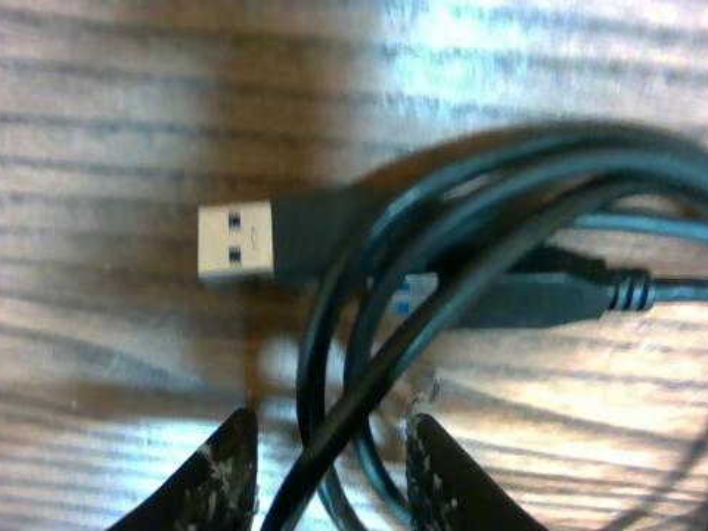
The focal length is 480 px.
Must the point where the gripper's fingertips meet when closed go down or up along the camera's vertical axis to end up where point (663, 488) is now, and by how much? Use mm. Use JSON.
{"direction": "down", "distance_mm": 22}

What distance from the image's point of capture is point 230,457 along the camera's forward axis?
72 mm

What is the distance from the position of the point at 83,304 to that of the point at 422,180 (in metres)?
0.066

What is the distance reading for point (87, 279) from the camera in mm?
86

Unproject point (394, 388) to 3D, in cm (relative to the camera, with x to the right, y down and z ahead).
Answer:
(0.8, 2.6, 10.1)

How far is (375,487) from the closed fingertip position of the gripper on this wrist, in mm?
18

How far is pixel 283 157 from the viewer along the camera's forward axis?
8.3 centimetres

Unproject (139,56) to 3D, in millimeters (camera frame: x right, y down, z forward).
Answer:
(-34, -34, 75)

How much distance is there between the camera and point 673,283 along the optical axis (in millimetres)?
95

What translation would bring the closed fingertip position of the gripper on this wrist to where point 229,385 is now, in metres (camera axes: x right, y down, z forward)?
(-0.021, -0.009, 0.002)

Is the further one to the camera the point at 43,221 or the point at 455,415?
the point at 455,415

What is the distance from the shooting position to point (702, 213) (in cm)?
9.3

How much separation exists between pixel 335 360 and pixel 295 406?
1.4 centimetres

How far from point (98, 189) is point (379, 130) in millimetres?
50

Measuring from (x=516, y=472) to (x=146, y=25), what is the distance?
118mm

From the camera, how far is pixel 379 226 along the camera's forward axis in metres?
0.082

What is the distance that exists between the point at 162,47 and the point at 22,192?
1.37 inches

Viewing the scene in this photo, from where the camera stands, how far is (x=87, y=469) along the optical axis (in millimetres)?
100

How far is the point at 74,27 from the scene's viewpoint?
73mm

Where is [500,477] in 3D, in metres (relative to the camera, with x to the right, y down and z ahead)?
(0.034, 0.050, 0.113)

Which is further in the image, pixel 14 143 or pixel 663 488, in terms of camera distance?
pixel 663 488

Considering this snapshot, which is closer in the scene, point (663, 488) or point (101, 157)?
point (101, 157)

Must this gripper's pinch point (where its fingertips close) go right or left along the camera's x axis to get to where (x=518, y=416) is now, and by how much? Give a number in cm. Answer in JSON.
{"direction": "right", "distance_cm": 4.1}

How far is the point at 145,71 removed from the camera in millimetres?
76

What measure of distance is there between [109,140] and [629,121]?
3.61 inches
